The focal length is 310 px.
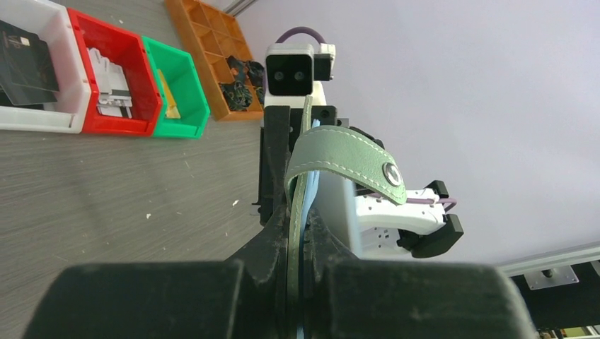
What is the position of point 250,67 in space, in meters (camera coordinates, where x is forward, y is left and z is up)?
(0.915, 0.148, 0.313)

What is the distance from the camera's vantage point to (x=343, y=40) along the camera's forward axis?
883mm

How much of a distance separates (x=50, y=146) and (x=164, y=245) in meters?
0.224

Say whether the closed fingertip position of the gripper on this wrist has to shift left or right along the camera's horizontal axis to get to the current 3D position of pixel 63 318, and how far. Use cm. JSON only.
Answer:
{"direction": "left", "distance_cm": 2.1}

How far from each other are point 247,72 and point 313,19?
250 millimetres

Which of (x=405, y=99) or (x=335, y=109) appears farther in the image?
(x=405, y=99)

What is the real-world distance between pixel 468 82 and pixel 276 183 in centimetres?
76.1

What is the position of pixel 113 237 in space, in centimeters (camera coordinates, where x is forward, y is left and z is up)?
(45.6, 28.0, -10.0)

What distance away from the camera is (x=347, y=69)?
89.2cm

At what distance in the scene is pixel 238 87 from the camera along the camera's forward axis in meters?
0.801

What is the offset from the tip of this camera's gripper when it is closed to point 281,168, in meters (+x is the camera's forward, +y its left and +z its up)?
(0.071, 0.011, 0.020)

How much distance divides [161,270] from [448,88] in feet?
2.944

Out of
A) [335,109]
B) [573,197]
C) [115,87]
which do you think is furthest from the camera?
[573,197]

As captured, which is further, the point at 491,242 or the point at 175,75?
the point at 491,242

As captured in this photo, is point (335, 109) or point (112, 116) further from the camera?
point (112, 116)

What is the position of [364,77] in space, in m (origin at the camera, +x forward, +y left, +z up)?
(0.876, -0.187, 0.271)

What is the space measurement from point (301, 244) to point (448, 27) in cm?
87.5

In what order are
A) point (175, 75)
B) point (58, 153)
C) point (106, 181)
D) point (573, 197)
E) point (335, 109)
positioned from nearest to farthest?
1. point (335, 109)
2. point (58, 153)
3. point (106, 181)
4. point (175, 75)
5. point (573, 197)

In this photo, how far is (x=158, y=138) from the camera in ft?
1.969

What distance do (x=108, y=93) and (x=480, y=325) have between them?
601mm

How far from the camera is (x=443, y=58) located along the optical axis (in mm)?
793

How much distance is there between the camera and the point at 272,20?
95.4 centimetres

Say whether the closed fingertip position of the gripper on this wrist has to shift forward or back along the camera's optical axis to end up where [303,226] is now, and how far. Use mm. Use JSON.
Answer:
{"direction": "back", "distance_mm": 42}

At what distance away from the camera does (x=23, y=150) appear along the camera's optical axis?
1.312ft

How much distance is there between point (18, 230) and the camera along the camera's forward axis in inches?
14.36

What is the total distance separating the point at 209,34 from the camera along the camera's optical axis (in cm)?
84.0

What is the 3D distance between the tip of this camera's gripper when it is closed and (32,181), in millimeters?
426
